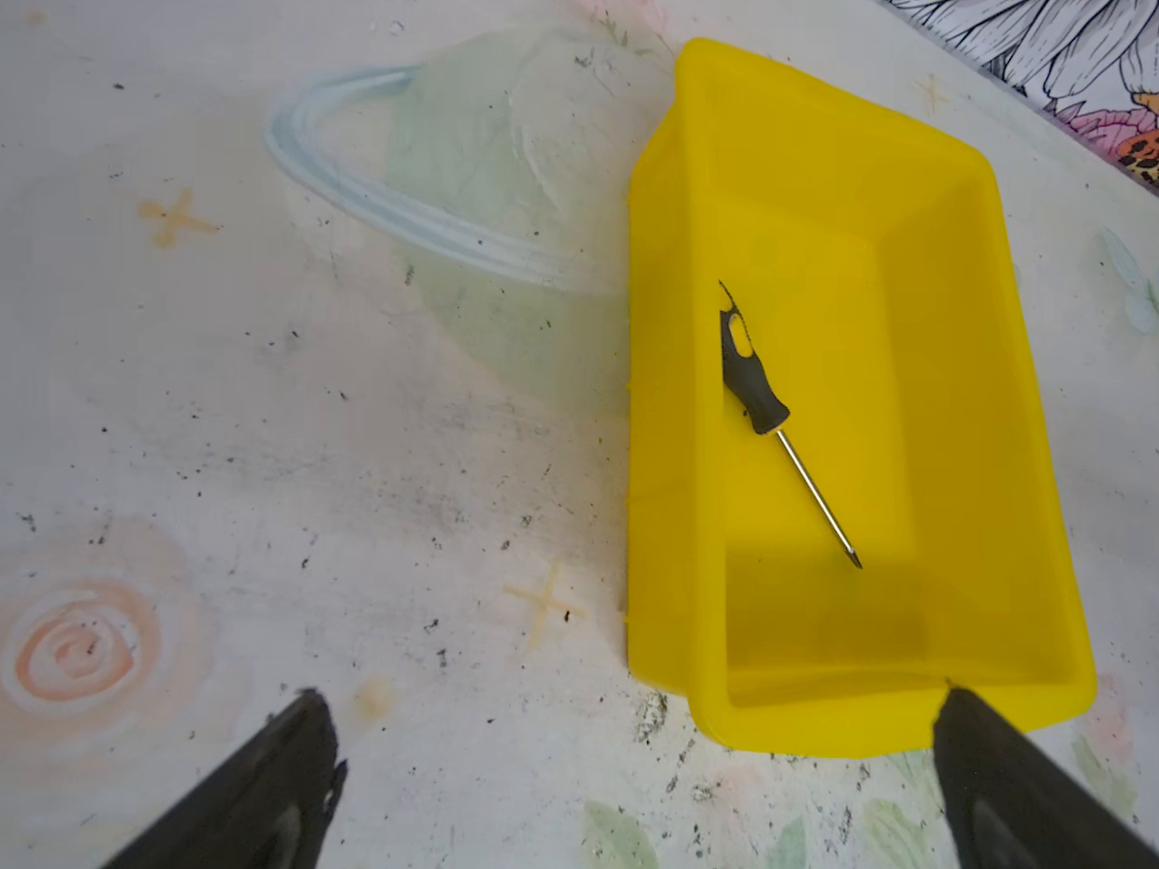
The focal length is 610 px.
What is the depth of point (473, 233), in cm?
27.0
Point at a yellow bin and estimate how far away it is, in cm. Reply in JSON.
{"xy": [1008, 385], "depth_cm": 28.6}
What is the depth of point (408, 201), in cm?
26.3
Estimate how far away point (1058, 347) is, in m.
0.437
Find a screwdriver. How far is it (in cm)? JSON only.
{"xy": [781, 413], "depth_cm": 29.4}
